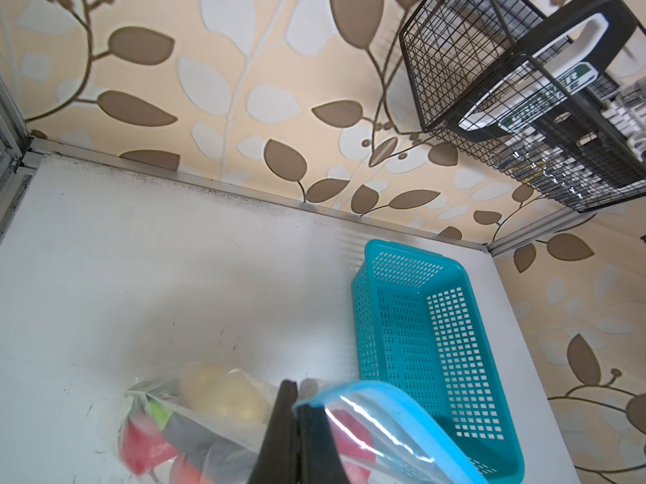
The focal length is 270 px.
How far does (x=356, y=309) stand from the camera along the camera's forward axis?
536 millimetres

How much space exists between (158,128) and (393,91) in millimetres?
383

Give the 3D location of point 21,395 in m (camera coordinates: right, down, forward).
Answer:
(-0.344, 0.164, 0.276)

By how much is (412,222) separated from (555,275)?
1.391 feet

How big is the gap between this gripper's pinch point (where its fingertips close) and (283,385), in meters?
0.010

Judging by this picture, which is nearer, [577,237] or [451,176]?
[451,176]

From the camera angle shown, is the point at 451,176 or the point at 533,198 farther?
the point at 533,198

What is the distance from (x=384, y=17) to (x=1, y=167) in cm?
59.5

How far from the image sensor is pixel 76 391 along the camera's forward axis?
0.301 metres

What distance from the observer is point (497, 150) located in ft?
1.078

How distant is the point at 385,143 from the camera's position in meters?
0.517

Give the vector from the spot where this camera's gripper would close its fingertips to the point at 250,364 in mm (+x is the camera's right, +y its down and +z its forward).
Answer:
(-106, 128, 318)

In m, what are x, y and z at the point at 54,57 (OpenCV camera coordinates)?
(-0.351, -0.226, 0.320)

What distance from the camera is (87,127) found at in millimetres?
409

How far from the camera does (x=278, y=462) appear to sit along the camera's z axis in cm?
6.1

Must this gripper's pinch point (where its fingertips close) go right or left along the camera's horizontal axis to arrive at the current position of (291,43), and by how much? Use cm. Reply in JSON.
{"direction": "left", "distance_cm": 3.3}

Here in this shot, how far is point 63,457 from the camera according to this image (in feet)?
0.902

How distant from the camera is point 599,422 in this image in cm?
69.6

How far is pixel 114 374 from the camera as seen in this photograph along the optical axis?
0.325 metres

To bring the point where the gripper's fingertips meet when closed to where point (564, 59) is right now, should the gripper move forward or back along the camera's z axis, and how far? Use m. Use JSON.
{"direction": "forward", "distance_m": 0.148}

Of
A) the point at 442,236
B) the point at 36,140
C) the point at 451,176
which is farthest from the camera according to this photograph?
the point at 442,236

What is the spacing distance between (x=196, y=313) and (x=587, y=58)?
0.509 meters

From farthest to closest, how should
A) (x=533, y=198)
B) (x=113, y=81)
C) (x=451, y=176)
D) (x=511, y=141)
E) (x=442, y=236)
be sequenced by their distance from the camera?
(x=442, y=236)
(x=533, y=198)
(x=451, y=176)
(x=113, y=81)
(x=511, y=141)

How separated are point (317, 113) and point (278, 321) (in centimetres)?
33.3

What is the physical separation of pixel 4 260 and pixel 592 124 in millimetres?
707

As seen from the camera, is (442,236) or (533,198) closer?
(533,198)

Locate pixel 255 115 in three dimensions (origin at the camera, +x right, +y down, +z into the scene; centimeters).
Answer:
(-11.1, -19.3, 42.9)
